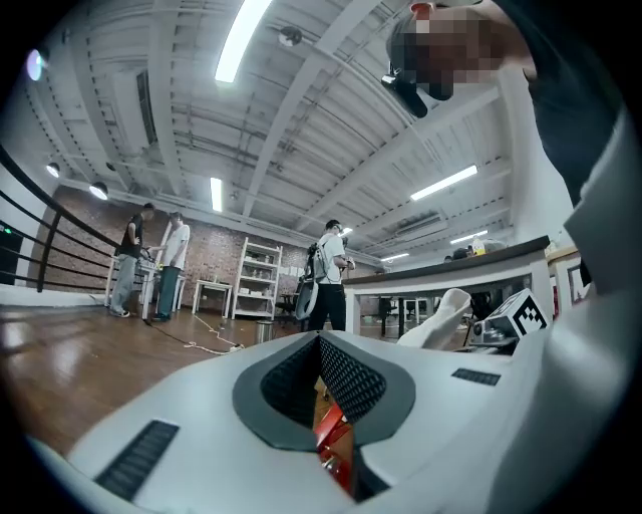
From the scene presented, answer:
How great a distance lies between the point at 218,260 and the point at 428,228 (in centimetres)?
608.3

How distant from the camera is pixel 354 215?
423.6 cm

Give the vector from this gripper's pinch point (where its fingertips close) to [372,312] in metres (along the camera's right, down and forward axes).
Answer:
(2.386, 2.523, 6.231)

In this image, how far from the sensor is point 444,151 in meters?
1.89

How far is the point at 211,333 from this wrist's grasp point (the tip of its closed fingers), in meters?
2.46

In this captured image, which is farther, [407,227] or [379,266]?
[379,266]

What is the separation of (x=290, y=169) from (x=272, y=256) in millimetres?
2574

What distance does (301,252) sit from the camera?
5.16 meters

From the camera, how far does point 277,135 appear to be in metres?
1.73

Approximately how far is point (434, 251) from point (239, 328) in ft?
20.74

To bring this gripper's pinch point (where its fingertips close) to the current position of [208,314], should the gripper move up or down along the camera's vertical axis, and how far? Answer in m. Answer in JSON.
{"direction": "down", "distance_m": 1.336}

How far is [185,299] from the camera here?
2999 mm

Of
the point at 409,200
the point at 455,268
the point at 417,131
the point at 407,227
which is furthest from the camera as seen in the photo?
the point at 407,227

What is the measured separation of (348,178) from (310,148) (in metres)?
0.92

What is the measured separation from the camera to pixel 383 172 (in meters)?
2.61

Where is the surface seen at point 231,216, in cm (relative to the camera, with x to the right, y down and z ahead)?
(-240.8, -106.7, 376.9)

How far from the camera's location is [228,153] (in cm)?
225.8

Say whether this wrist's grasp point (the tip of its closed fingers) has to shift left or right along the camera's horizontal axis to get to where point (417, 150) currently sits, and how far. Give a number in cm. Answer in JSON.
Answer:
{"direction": "right", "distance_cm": 166.2}

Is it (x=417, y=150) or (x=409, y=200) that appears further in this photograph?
(x=409, y=200)

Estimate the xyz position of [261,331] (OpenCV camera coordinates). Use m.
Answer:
(-0.732, 0.974, 1.742)

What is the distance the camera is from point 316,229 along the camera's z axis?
504.5cm

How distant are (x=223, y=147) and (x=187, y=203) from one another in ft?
6.83

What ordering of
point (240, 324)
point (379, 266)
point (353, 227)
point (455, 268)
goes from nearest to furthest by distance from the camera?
point (455, 268)
point (240, 324)
point (353, 227)
point (379, 266)

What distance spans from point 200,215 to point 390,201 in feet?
16.66

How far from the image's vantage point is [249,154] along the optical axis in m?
2.33

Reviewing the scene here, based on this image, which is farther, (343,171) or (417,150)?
(343,171)

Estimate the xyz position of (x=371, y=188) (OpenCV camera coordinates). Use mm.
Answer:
(1157, -1475, 3087)
